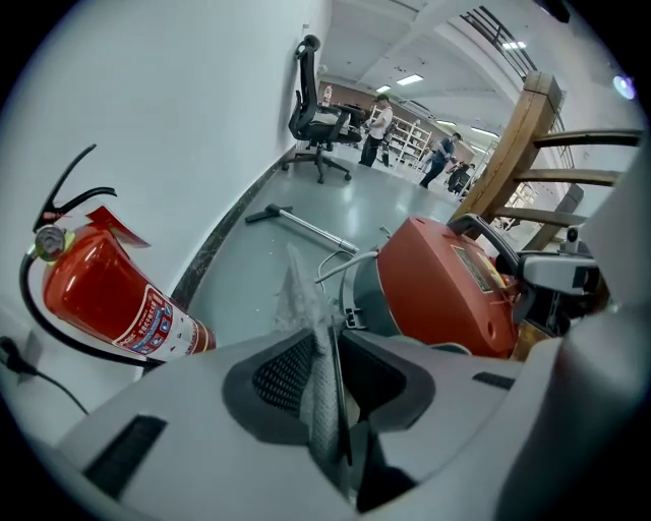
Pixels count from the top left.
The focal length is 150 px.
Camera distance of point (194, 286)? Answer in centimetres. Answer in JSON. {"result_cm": 41.8}
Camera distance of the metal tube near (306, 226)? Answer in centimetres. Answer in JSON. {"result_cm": 69.4}
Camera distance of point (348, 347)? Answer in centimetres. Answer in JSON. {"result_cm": 8.6}
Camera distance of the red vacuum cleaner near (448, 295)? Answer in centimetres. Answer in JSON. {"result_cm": 9.3}
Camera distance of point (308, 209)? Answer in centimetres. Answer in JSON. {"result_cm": 92.4}
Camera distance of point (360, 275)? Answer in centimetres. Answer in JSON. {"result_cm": 20.5}
